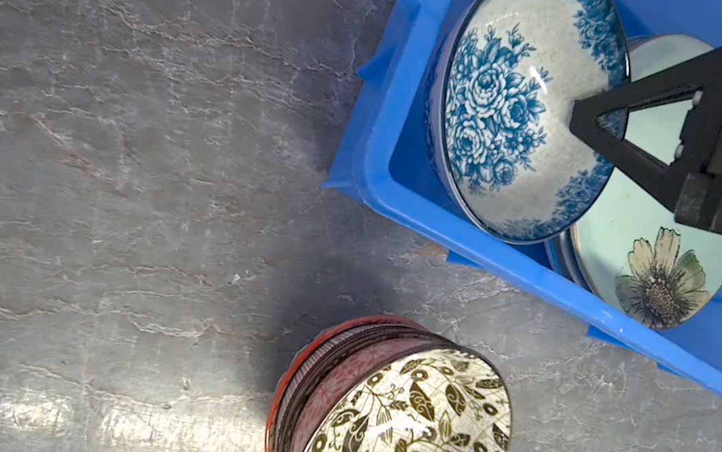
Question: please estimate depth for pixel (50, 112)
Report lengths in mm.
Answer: 236

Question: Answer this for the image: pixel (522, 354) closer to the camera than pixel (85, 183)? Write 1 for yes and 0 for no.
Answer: 0

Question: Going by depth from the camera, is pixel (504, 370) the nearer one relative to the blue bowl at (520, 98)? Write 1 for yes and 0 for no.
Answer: 0

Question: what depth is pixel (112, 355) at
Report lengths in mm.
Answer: 247

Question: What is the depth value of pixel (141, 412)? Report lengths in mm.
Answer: 252

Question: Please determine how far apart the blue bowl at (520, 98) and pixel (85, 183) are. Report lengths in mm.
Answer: 236

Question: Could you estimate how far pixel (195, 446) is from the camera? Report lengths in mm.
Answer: 263

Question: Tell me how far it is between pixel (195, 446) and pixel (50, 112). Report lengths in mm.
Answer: 185

